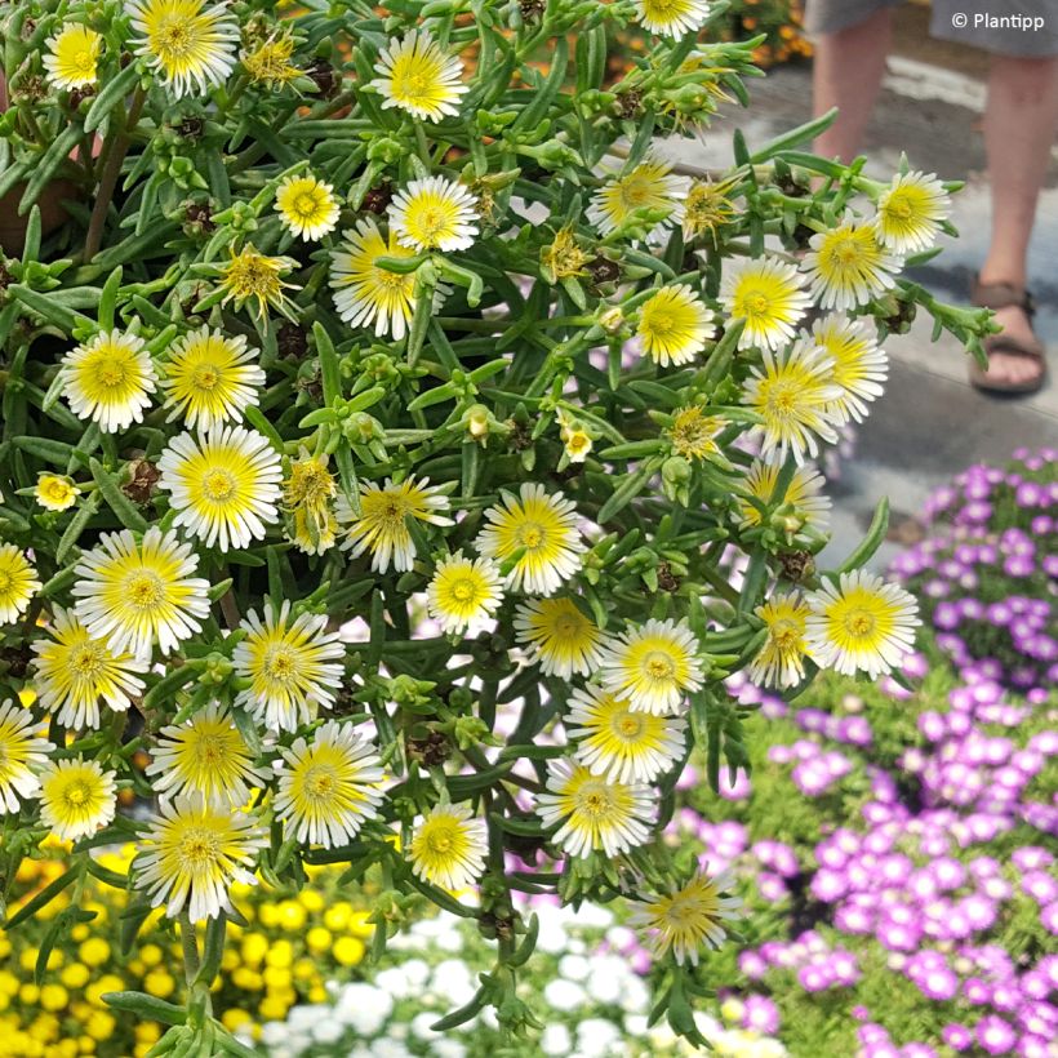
[request] depth from camera for the spot at pixel column 47, row 103
[A] 351 millimetres
[B] 163 millimetres
[C] 755 millimetres
[reply] C
[request] What's the distance to the ice plant flower at column 141, row 592 from the camera position?
[A] 371 millimetres
[B] 731 millimetres
[C] 1440 millimetres
[reply] B
[request] If I drew a straight line from the ice plant flower at column 141, row 592 to the small yellow flower at column 257, row 281, how long would it be?
[A] 38 millimetres
[B] 63 millimetres
[C] 23 millimetres
[D] 106 millimetres
[reply] D
[request] Which one is more in the foreground, the spot at pixel column 1010, row 878 or the spot at pixel column 743, row 65?
[A] the spot at pixel column 1010, row 878
[B] the spot at pixel column 743, row 65
[reply] B
[request] distance from camera to the small yellow flower at column 257, row 281?
[A] 1061 millimetres
[B] 743 millimetres
[reply] B
[request] Estimate the camera's range to the spot at pixel column 899, row 908.
[A] 1083 millimetres
[B] 762 millimetres
[reply] A
[request] The spot at pixel column 47, row 103 and the spot at pixel column 743, row 65: distance?
[A] 157 millimetres
[B] 230 millimetres
[C] 338 millimetres
[D] 107 millimetres
[reply] B
